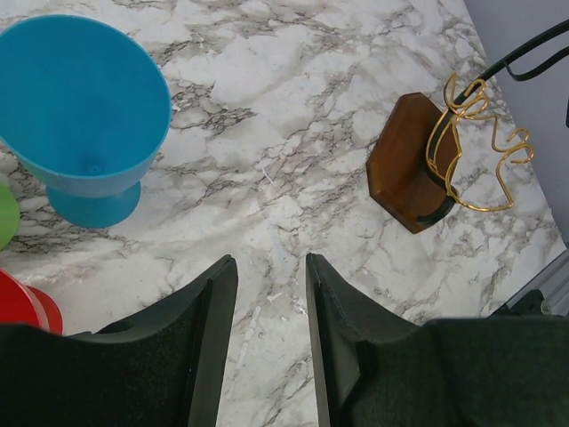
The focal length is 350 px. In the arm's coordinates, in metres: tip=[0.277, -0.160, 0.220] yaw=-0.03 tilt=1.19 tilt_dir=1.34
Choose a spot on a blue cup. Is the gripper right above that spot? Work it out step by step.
Blue cup: at (84, 107)
Spot straight below the gripper: (179, 291)
Gap right in the picture: about -0.089 m
Gap up in the picture: about 0.110 m
Picture right, in the arm's axes = (cos(yaw), sin(yaw)) = (cos(-0.03), sin(-0.03)) = (1.000, -0.030)
Picture up, in the arm's axes = (-sin(yaw), cos(yaw)) = (0.030, 1.000)
Move = gap right * picture right + gap up * picture up = -0.089 * (1.000, -0.030) + 0.110 * (0.030, 1.000) = (-0.086, 0.113) m
Goal = tip + move = (0.277, -0.160) + (-0.086, 0.113) = (0.191, -0.047) m
Length of the move = sqrt((-0.086)^2 + 0.113^2) = 0.142 m
Lined up (within 0.02 m)? 0.142 >= 0.02, so no
